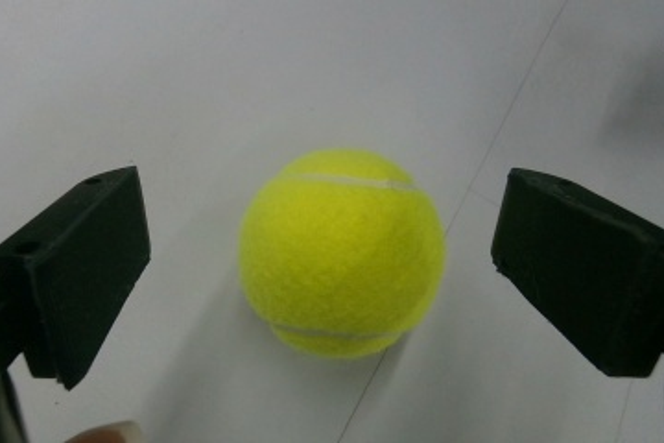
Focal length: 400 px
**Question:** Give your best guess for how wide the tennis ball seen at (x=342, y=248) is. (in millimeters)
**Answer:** My estimate is 57 millimeters.

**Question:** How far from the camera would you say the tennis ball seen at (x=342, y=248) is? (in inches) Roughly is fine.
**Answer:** Roughly 4 inches.

